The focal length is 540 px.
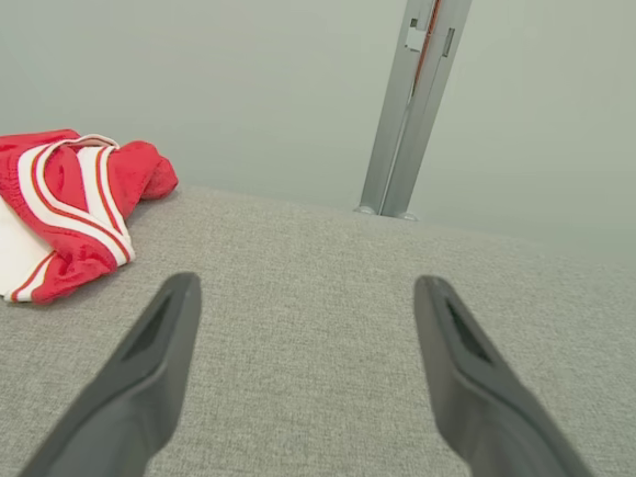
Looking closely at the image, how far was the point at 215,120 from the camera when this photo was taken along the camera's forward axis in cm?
74.0

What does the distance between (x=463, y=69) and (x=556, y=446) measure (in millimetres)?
701

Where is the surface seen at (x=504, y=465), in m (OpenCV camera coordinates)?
(0.024, 0.029, 0.068)

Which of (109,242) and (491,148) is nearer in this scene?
(109,242)

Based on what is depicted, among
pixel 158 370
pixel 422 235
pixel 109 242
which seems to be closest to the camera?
pixel 158 370

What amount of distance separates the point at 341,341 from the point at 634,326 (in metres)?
0.216

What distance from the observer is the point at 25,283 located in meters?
0.286

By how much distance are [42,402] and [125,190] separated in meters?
0.181

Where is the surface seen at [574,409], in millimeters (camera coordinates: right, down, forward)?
(135, 90, 282)

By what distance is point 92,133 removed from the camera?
74.8cm

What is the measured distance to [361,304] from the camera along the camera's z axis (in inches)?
13.02

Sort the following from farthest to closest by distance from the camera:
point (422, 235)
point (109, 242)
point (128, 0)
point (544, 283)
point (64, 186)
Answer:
point (128, 0), point (422, 235), point (544, 283), point (64, 186), point (109, 242)

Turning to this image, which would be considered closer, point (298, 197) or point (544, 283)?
point (544, 283)

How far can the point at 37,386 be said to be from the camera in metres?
0.234

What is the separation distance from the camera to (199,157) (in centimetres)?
76.4

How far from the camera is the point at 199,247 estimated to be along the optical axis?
1.180ft

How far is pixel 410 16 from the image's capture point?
679 millimetres

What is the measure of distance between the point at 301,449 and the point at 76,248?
0.169 m

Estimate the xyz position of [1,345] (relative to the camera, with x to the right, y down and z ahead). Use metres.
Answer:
(-0.156, 0.053, 0.252)

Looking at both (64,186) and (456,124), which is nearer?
(64,186)

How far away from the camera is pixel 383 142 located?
29.63 inches

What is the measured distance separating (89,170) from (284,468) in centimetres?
25.3

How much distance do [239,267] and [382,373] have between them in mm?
118
